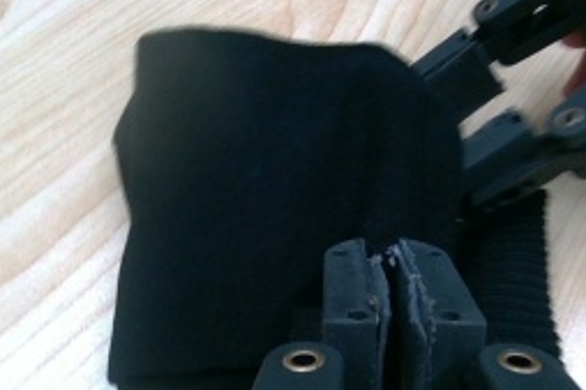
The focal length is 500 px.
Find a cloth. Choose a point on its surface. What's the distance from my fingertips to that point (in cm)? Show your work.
Where the fingertips would meet: at (375, 287), depth ≈ 11.4 cm
Cloth: at (268, 171), depth ≈ 10.3 cm
Ahead = object depth - fingertip depth = 10.3 - 11.4 = -1.1 cm
Right of the fingertips ≈ -2.3 cm
Down from the fingertips ≈ -2.4 cm
Straight-line distance = sqrt(ahead^2 + right^2 + down^2) = sqrt((-1.1)^2 + (-2.3)^2 + (-2.4)^2) = 3.5 cm
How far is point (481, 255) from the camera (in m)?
0.123
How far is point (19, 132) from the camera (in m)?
0.168
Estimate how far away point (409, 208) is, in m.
0.108
